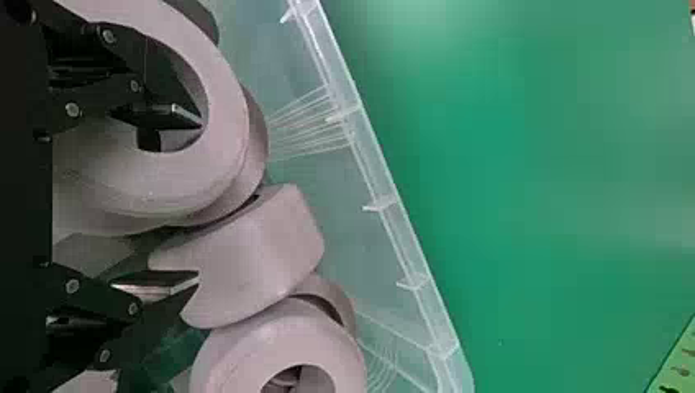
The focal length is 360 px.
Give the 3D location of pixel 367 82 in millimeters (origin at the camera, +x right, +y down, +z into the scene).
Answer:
(18, -112, 339)

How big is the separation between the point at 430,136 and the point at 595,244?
34.4 cm

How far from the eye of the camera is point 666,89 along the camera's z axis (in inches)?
23.55

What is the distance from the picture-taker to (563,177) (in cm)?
47.9

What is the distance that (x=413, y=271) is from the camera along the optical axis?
185 mm

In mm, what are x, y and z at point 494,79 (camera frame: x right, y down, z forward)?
(171, -142, 414)

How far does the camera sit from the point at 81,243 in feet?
0.577

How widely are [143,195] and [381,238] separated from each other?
110 millimetres

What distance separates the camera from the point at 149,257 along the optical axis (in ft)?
0.617

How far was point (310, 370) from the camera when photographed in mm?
233

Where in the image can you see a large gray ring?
(225, 148)

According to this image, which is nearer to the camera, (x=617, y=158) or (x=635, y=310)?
(x=617, y=158)

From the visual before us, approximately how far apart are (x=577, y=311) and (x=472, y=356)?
0.209 metres

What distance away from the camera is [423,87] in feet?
1.209

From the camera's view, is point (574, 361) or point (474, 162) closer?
point (474, 162)

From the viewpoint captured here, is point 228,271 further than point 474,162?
No

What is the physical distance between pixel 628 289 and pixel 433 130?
1.528 ft

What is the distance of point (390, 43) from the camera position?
0.349 meters
